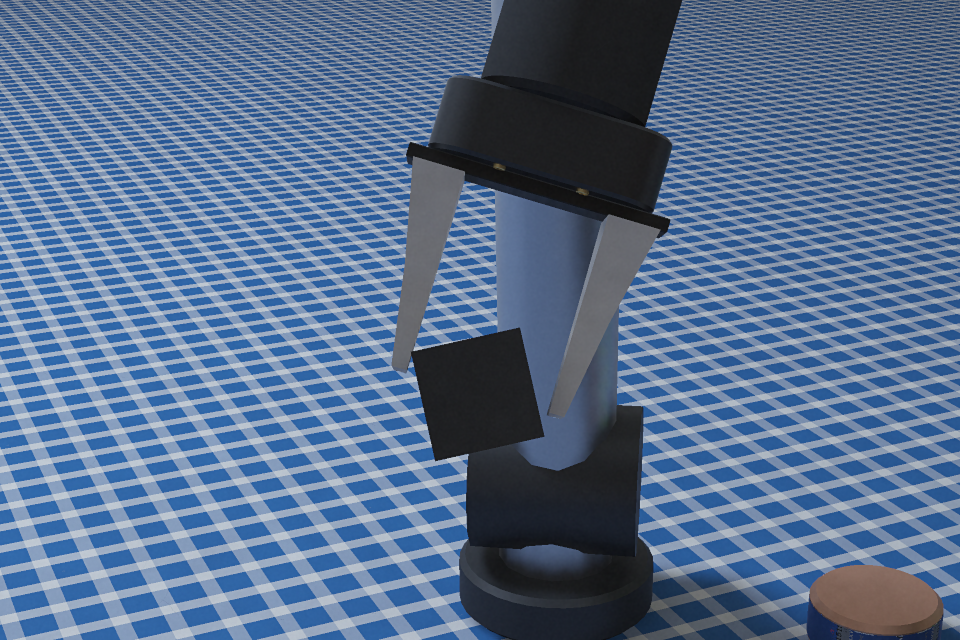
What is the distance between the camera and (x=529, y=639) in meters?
1.043

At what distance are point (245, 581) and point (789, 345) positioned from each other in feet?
2.116

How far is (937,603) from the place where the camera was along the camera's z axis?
3.375ft

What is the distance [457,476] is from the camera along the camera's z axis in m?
1.281

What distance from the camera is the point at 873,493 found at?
1.252m

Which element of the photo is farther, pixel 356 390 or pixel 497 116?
pixel 356 390

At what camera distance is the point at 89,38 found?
3.026 meters

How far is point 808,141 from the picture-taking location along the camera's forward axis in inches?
90.05

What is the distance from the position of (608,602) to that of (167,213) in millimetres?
1077

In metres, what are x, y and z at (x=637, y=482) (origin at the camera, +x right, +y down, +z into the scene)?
(0.100, 0.104, 1.023)

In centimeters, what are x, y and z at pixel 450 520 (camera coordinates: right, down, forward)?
(-2.2, 15.1, 121.1)

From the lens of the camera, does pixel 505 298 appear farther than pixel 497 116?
Yes

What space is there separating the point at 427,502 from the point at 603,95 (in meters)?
0.669

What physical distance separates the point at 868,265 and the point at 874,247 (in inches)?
2.66

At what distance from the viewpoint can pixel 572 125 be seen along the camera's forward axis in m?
0.624

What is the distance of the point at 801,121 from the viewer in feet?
7.874
